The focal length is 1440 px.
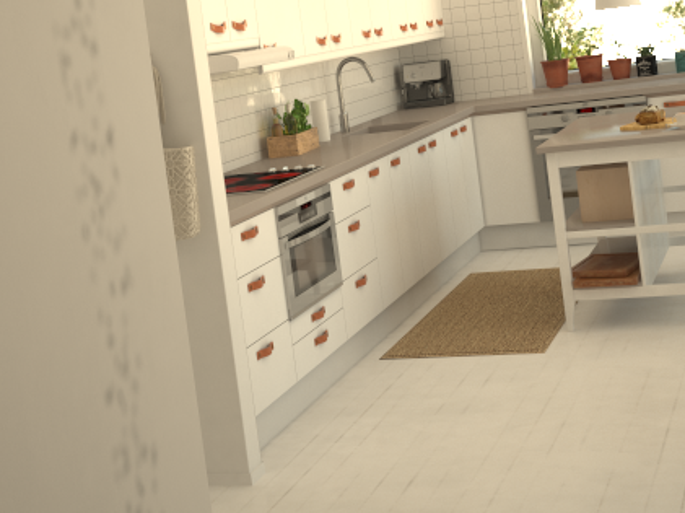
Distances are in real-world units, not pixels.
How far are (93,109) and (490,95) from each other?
8.07m

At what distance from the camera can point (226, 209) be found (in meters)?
5.04

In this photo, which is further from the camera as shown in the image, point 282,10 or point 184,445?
point 282,10

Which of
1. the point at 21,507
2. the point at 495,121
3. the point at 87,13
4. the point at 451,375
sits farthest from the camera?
the point at 495,121

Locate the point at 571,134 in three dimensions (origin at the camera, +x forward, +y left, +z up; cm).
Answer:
(710, -111, 60)

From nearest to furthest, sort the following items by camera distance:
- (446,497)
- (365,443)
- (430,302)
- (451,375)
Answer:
(446,497)
(365,443)
(451,375)
(430,302)

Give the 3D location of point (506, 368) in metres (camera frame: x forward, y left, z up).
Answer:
(6.29, -0.69, -0.47)

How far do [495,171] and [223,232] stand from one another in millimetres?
4367

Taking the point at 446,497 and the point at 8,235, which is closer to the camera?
the point at 8,235

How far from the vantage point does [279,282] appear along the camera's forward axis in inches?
222

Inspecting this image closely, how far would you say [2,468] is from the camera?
1449mm

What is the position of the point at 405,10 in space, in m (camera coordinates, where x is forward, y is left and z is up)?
(8.68, -0.39, 1.48)

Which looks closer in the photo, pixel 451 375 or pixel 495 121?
pixel 451 375

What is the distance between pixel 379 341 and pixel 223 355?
2.11 m

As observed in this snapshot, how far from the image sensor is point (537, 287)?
7.91 metres

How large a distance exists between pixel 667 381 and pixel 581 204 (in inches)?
49.9

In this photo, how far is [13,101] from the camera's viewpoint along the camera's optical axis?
1507 millimetres

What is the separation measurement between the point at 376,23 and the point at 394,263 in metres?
1.58

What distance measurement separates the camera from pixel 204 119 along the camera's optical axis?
4.90 metres

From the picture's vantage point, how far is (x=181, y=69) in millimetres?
4873

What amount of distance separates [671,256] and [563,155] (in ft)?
6.39

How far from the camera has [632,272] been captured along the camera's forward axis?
6814mm

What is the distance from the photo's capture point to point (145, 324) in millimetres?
1781
